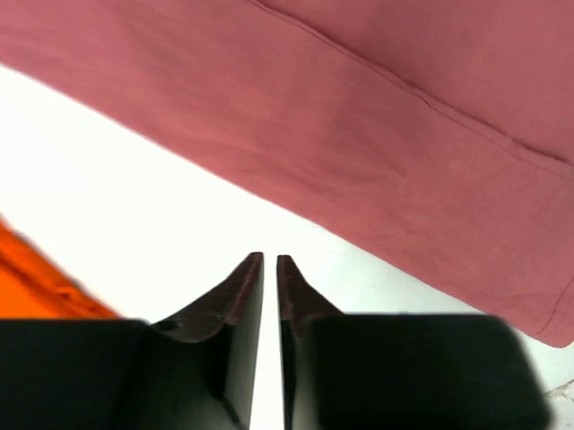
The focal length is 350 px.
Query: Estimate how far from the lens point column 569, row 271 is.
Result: 246 millimeters
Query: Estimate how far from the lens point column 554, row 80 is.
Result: 189 millimeters
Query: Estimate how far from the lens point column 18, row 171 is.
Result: 277 millimeters
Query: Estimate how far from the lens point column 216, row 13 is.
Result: 198 millimeters
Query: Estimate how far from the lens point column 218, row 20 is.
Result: 199 millimeters
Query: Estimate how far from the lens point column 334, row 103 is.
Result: 214 millimeters
